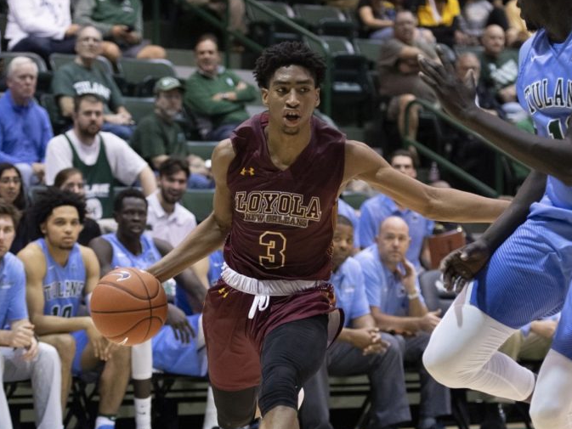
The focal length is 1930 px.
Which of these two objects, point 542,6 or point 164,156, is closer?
point 542,6

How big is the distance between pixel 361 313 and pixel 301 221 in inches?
205

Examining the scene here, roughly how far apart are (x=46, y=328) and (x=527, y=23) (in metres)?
5.51

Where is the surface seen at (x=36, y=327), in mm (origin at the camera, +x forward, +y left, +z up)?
(12018, 1559, -706)

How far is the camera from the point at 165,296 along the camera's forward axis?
342 inches

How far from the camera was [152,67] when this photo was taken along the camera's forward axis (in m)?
18.3

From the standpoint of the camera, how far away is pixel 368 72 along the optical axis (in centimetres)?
2012

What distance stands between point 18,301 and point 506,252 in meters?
5.36

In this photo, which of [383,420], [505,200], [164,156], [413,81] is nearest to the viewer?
[505,200]

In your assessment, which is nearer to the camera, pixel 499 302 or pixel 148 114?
pixel 499 302

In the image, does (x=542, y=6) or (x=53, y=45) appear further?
(x=53, y=45)

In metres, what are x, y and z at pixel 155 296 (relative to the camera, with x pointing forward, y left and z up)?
(8.48, 0.57, -0.36)

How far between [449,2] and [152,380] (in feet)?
36.5

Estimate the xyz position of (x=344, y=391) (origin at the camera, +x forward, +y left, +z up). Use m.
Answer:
(13.70, -0.42, -1.26)

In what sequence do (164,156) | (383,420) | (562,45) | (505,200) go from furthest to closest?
1. (164,156)
2. (383,420)
3. (505,200)
4. (562,45)

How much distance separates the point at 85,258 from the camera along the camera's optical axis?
1248cm

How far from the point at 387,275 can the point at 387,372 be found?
1.14 metres

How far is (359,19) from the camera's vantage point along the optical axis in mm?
22026

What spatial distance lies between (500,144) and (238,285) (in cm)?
203

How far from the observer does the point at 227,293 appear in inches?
326

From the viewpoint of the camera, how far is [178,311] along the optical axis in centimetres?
1237

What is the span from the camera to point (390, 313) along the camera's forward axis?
13.9 m

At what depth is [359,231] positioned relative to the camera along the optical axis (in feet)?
51.4
